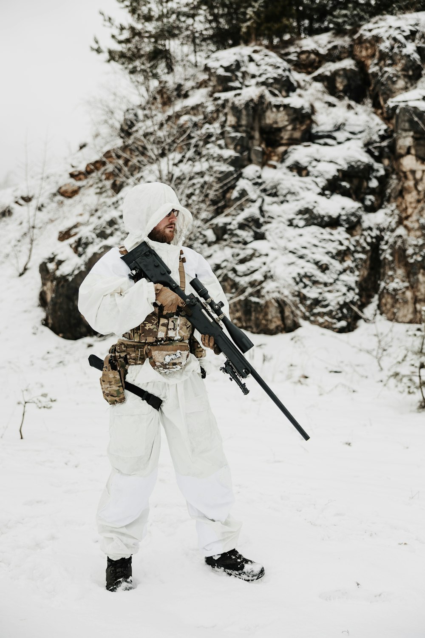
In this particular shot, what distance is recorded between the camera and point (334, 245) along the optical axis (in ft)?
32.1

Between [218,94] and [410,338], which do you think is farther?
[218,94]

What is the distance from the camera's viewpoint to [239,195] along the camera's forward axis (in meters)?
10.2

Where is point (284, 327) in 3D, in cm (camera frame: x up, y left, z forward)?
(-19, -161, 929)

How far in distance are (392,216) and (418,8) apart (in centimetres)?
635

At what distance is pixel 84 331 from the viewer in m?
10.5

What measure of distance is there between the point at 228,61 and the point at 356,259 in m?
6.41

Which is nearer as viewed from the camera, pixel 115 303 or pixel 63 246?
pixel 115 303

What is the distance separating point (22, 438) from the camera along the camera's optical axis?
15.0 feet

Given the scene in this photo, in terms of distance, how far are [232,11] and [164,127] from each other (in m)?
8.10

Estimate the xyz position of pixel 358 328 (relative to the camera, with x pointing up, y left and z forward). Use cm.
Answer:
(-21, -328, 942)

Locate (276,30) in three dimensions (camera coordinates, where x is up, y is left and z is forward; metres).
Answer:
(8.78, -1.95, 12.71)

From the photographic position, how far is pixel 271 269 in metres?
9.70

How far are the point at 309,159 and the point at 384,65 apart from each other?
10.6 feet

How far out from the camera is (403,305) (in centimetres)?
927

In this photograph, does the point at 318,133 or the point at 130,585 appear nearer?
the point at 130,585

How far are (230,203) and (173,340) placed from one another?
27.7 ft

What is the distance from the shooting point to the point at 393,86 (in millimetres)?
10680

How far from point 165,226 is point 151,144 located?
22.2 feet

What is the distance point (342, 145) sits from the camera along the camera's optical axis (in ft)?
35.2

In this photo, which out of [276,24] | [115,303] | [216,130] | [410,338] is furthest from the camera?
[276,24]

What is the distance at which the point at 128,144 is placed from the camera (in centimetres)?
905

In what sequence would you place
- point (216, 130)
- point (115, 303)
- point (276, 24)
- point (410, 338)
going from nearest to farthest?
1. point (115, 303)
2. point (410, 338)
3. point (216, 130)
4. point (276, 24)
